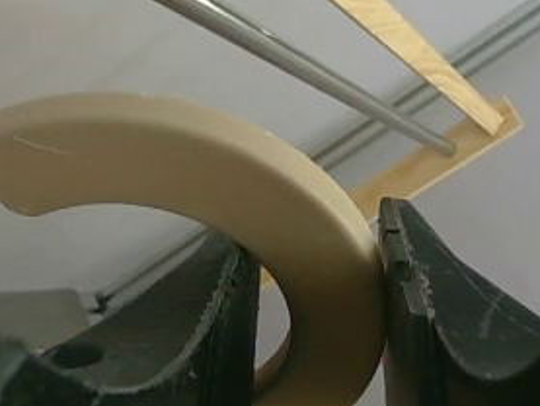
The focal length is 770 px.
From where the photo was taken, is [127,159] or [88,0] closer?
[127,159]

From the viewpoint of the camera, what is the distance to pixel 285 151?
11.9cm

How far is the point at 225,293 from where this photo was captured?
0.098 m

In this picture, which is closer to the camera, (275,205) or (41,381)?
(41,381)

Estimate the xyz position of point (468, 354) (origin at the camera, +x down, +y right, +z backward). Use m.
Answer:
(0.014, 0.019, -0.072)

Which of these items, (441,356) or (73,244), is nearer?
(441,356)

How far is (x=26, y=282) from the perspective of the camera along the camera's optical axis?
948 mm

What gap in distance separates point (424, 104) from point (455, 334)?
88.5 centimetres

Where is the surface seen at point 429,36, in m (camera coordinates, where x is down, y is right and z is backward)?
(-0.189, 0.182, -0.845)

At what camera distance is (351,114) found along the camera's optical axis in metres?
0.941

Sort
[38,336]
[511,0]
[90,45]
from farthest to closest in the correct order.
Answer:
1. [38,336]
2. [511,0]
3. [90,45]

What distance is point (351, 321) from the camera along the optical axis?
12.5 centimetres

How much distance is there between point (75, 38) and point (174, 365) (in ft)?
1.718

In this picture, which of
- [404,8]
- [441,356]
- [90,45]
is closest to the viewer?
[441,356]

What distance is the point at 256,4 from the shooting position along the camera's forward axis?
0.623m

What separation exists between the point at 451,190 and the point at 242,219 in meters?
0.844

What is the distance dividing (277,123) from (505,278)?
324mm

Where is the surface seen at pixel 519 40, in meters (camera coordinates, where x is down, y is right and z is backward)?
(-0.198, 0.305, -0.898)

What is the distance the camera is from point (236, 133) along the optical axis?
0.116 m

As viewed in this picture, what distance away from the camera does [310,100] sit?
0.849 meters

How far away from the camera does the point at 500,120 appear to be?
18.09 inches

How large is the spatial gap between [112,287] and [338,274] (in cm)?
102.1

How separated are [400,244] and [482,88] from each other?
85.7 cm
